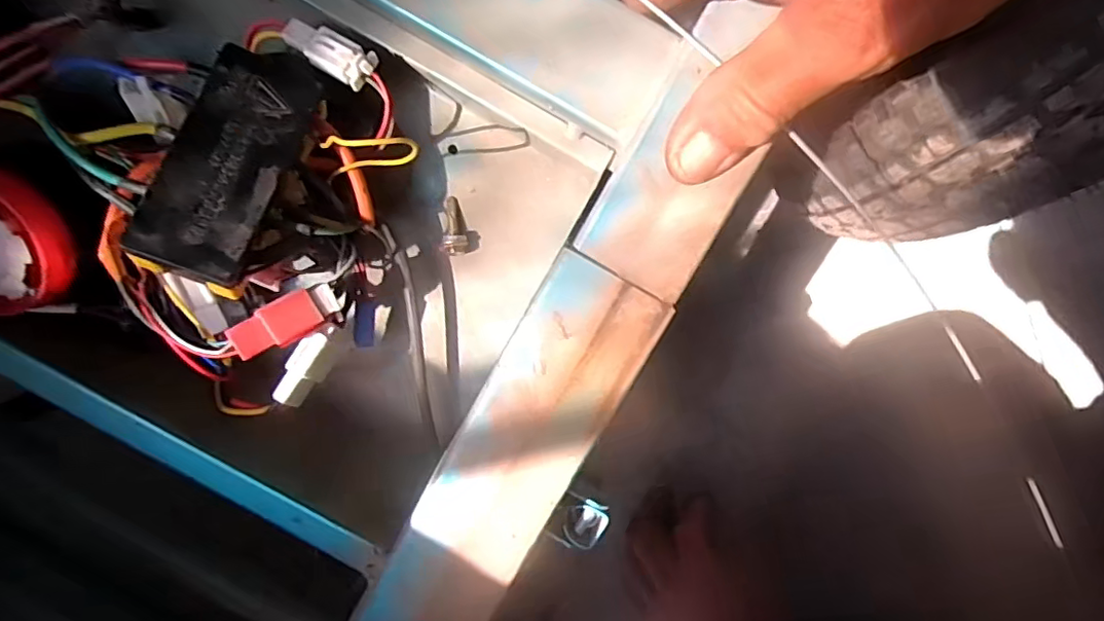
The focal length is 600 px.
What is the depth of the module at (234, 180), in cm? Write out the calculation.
Edge pixels: (284, 51), (175, 272)
True span ≈ 8.4 cm
Span in pixels = √((284 − 175)² + (272 − 51)²) = 246 px
Distance = focal length × true span / span in pixels = 600 × 8.4 / 246 = 20.5 cm
